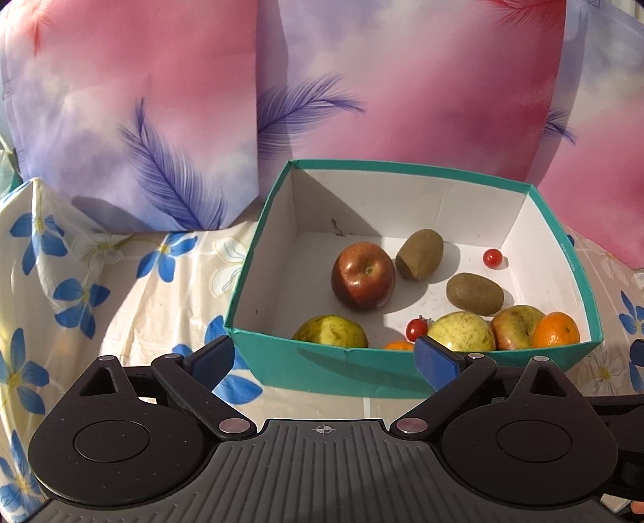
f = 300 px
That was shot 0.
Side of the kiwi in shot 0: right.
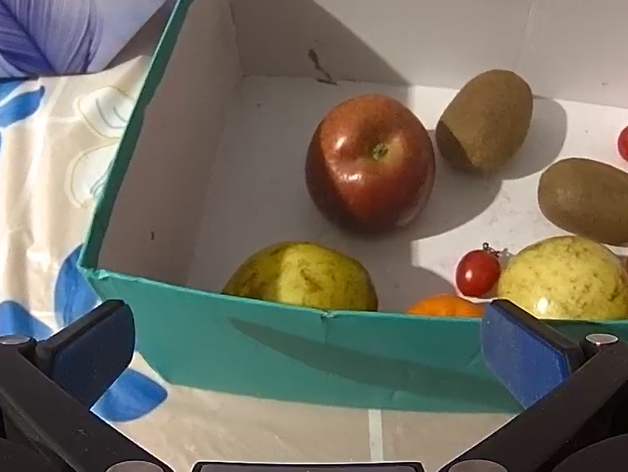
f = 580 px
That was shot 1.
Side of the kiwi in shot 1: right.
